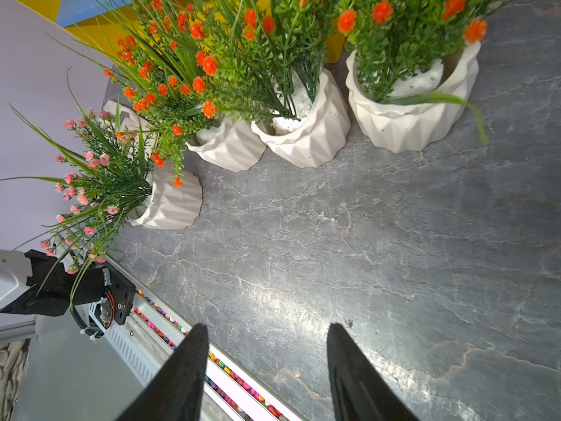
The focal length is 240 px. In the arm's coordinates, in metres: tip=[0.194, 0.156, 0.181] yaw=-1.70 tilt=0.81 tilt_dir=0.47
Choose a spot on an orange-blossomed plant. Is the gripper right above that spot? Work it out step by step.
Orange-blossomed plant: at (402, 34)
Going straight down, the gripper lands at: (353, 286)
Error right in the picture ≈ 0.058 m
Error up in the picture ≈ 0.148 m
Picture right, in the arm's axes = (cos(yaw), sin(yaw)) = (cos(-1.70), sin(-1.70)) = (-0.129, -0.992)
Picture up, in the arm's axes = (-sin(yaw), cos(yaw)) = (0.992, -0.129)
Move = error right × picture right + error up × picture up = 0.058 × (-0.129, -0.992) + 0.148 × (0.992, -0.129) = (0.139, -0.077) m
Goal = tip + move = (0.194, 0.156) + (0.139, -0.077) = (0.333, 0.079) m
Distance to move = √(0.139² + (-0.077)²) = 0.159 m
Lined up (within 0.02 m)? 0.159 ≥ 0.02, so no
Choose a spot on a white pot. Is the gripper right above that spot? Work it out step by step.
White pot: at (309, 146)
Going straight down, the gripper lands at: (353, 286)
Error right in the picture ≈ -0.022 m
Error up in the picture ≈ 0.124 m
Picture right, in the arm's axes = (cos(yaw), sin(yaw)) = (cos(-1.70), sin(-1.70)) = (-0.129, -0.992)
Picture up, in the arm's axes = (-sin(yaw), cos(yaw)) = (0.992, -0.129)
Move = error right × picture right + error up × picture up = -0.022 × (-0.129, -0.992) + 0.124 × (0.992, -0.129) = (0.126, 0.006) m
Goal = tip + move = (0.194, 0.156) + (0.126, 0.006) = (0.320, 0.162) m
Distance to move = √(0.126² + 0.006²) = 0.126 m
Lined up (within 0.02 m)? 0.126 ≥ 0.02, so no
